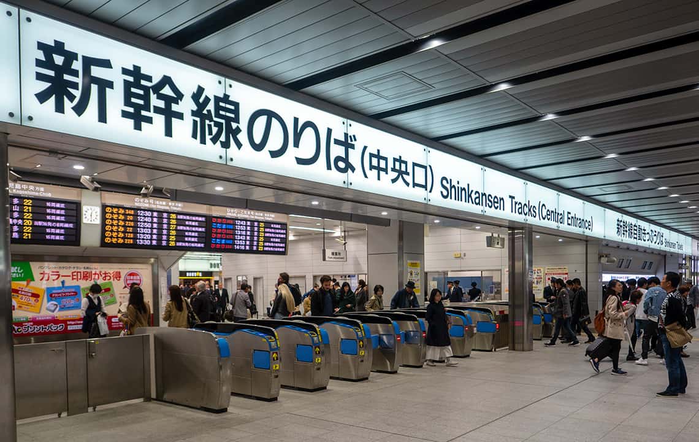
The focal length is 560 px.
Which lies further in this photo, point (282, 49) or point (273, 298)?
point (273, 298)

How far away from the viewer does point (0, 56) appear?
356cm

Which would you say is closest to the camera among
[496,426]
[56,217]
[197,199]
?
[496,426]

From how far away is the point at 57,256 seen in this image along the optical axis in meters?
10.2

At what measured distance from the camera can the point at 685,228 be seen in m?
22.3

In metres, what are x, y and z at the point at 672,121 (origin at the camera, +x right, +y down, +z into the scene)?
(4.24, -1.30, 7.36)

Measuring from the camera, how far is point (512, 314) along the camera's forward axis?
12008 millimetres

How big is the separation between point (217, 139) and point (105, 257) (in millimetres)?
6953

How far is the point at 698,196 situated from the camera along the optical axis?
1414 cm

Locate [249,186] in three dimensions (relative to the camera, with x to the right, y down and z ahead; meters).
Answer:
(-1.15, -0.39, 6.50)

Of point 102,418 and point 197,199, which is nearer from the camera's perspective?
point 102,418

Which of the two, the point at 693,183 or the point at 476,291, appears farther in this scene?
the point at 476,291

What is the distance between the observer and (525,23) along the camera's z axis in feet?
14.5

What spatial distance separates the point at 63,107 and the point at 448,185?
5.68m

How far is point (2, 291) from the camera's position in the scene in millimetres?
3656

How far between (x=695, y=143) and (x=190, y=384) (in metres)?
8.08

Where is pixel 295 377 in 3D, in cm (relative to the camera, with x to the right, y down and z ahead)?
(-77, 221, 796)

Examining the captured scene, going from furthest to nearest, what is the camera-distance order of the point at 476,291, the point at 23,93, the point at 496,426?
the point at 476,291, the point at 496,426, the point at 23,93

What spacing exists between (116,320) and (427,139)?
6976mm

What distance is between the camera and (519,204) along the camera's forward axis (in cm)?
1051

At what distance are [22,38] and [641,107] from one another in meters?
6.38

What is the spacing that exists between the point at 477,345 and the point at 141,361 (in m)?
7.35

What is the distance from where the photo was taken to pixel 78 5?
411cm
